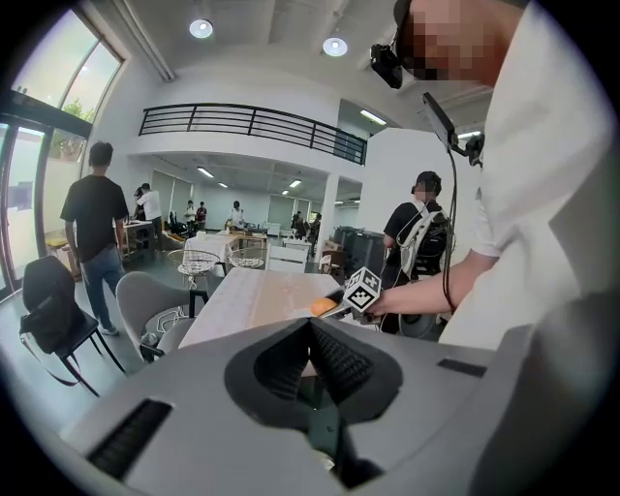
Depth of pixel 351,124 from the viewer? Its depth is about 4550 mm.
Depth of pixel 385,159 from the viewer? Its depth is about 2908 mm.
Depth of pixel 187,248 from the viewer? Its depth is about 1684 mm.
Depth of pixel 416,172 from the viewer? Its depth is about 2175 mm.
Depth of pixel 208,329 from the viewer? Its depth is about 386 mm.
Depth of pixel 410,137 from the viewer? Its depth is about 2196 mm.
